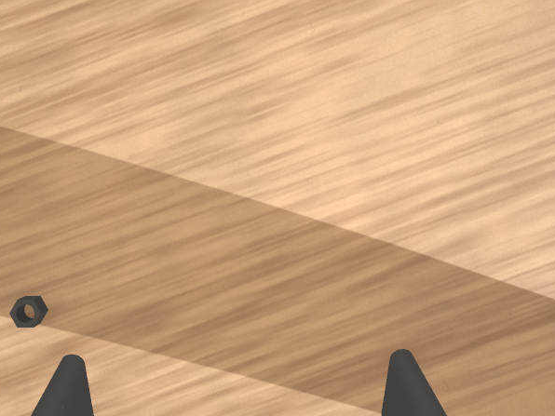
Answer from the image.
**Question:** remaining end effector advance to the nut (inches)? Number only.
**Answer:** 3.4

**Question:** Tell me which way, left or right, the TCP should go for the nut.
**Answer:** left

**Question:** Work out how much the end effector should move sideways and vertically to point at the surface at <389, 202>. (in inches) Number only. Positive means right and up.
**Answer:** [+2.8, +0.2]

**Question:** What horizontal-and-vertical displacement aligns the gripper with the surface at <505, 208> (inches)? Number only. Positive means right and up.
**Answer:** [+4.9, +0.1]

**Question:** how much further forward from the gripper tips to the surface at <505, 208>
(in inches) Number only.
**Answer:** 3.8

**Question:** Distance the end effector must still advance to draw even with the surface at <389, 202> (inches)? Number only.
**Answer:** 4.0

